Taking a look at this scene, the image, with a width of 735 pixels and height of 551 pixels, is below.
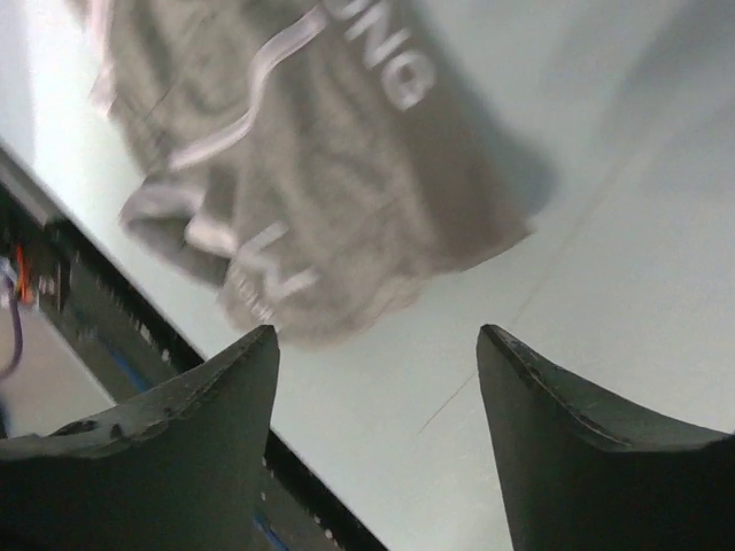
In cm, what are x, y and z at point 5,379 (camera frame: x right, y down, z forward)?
(-49.2, 14.1, 67.6)

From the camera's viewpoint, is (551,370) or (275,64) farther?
(275,64)

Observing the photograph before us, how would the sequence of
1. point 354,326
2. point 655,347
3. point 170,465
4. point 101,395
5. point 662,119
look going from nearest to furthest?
point 170,465 → point 662,119 → point 655,347 → point 354,326 → point 101,395

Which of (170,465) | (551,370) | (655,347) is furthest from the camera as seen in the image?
(655,347)

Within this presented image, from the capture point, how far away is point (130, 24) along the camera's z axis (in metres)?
0.271

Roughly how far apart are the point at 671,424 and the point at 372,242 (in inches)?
5.89

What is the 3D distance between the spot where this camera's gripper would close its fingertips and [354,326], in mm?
83

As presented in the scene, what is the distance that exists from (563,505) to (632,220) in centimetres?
11.6

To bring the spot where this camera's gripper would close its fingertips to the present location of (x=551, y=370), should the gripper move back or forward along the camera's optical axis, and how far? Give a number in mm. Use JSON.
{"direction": "back", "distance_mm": 45}

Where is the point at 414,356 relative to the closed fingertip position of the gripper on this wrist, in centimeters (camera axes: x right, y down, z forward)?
(1.9, 2.1, 9.0)

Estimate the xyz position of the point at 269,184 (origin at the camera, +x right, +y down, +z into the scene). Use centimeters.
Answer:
(-4.6, -4.3, 23.5)

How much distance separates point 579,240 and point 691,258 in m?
0.036

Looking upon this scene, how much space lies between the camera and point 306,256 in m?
0.234

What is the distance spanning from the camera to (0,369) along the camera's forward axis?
0.669 metres

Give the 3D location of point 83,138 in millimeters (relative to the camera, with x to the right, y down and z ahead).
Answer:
(-206, -99, 361)

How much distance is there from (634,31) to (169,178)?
0.258 m

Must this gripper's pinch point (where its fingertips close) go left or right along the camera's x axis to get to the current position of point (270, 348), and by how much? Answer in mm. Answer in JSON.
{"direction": "left", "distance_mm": 30}

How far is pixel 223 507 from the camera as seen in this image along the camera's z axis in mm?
97

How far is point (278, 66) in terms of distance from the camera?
21.3 centimetres

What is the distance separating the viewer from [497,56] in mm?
173

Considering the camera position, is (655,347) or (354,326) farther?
(354,326)

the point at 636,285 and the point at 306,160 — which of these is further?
the point at 306,160

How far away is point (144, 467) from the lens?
0.213ft

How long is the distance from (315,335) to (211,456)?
0.508ft

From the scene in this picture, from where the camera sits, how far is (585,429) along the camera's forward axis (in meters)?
0.073

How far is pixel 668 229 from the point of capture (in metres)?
0.158
